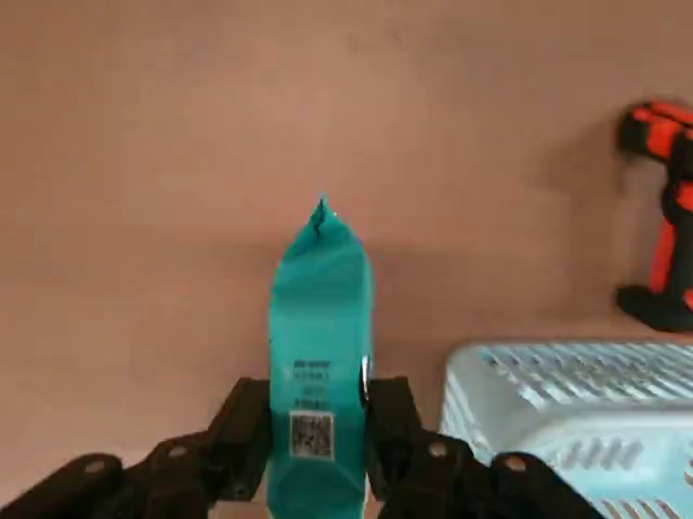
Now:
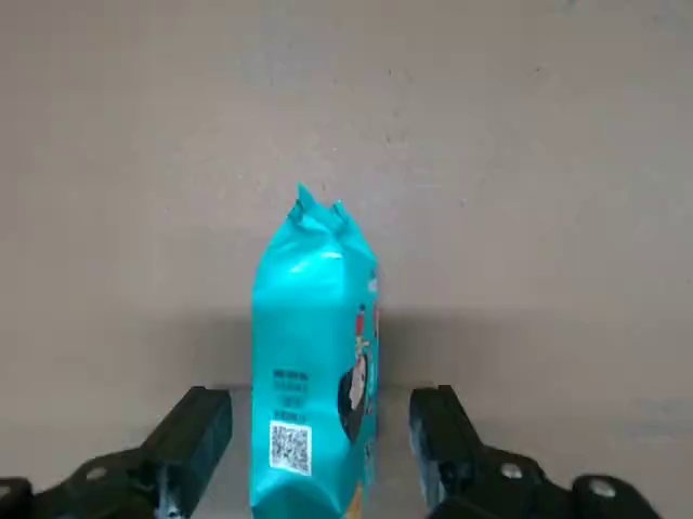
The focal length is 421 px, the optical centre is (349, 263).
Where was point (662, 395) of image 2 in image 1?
[375, 249]
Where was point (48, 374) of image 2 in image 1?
[71, 215]
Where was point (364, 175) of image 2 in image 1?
[234, 127]
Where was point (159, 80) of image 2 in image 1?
[125, 64]
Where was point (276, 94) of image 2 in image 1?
[189, 78]
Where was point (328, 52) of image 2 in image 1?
[217, 58]
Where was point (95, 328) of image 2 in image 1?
[95, 193]
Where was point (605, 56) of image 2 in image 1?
[364, 75]
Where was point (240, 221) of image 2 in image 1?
[170, 145]
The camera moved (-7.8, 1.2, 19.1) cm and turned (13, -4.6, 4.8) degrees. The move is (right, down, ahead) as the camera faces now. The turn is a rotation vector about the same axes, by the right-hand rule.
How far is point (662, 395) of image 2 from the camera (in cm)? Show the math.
Same point in image 1: (375, 249)
Lens distortion: small
With the camera's turn undone = (375, 249) rotated by (-13, 4.6, -4.8) degrees = (413, 342)
Parallax in x = 413 - 662 = -249 px
Pixels from centre = 413 - 349 = 64 px
Depth = (focal length × move right - pixels from centre × move ahead) / parallax = (421 × (-7.8) - 64 × 19.1) / (-249) = (-3283.8 - 1222.4) / (-249) = -4506.2 / (-249) = 18.1 cm
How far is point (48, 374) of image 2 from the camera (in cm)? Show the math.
Same point in image 1: (71, 215)
Lens distortion: small
With the camera's turn undone = (71, 215) rotated by (-13, 4.6, -4.8) degrees = (117, 332)
Parallax in x = 117 - 48 = 69 px
Pixels from centre = 117 - 349 = -232 px
Depth = (focal length × move right - pixels from centre × move ahead) / parallax = (421 × (-7.8) - (-232) × 19.1) / 69 = (-3283.8 - (-4431.2)) / 69 = 1147.4 / 69 = 16.6 cm
